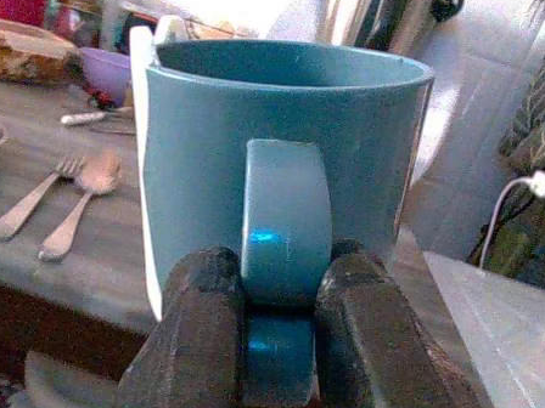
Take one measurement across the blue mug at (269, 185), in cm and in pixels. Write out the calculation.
Actual span ≈ 6.9 cm
Edges: (139, 175), (403, 197)
Span in the image = √((403 - 139)² + (197 - 175)²) = 265 px
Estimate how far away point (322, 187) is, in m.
0.090
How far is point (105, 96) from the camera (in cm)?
72.7
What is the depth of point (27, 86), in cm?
68.4
